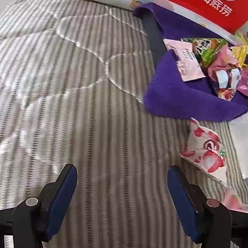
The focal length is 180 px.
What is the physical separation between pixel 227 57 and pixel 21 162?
0.957ft

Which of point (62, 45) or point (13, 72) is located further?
point (62, 45)

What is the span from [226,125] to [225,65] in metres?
0.089

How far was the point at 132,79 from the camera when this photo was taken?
201mm

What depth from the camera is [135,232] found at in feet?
0.407

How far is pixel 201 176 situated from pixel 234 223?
114 millimetres

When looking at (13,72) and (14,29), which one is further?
(14,29)

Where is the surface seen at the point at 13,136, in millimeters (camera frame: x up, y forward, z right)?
(-10, 126, -92)

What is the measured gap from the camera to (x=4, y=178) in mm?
108

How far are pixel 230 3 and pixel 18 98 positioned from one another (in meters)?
0.470

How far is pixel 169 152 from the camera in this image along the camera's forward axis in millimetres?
173

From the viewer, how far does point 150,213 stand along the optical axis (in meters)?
0.136

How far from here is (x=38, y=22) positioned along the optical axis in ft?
0.641

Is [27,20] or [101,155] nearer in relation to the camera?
[101,155]

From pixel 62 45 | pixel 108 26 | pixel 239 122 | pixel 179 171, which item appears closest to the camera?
pixel 179 171

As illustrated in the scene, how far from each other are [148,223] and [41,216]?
9.7cm

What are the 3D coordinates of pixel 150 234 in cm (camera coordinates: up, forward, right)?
(-9.3, 12.7, 2.3)

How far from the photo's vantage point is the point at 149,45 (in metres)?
0.249

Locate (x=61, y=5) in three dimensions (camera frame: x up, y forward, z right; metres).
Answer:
(0.195, 0.229, -0.103)

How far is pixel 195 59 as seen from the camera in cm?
22.9

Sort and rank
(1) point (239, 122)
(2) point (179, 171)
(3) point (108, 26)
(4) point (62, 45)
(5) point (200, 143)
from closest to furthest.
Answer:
(2) point (179, 171)
(5) point (200, 143)
(4) point (62, 45)
(1) point (239, 122)
(3) point (108, 26)

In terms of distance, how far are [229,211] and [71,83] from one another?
0.554ft

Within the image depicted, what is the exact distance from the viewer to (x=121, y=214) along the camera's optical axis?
12.8cm
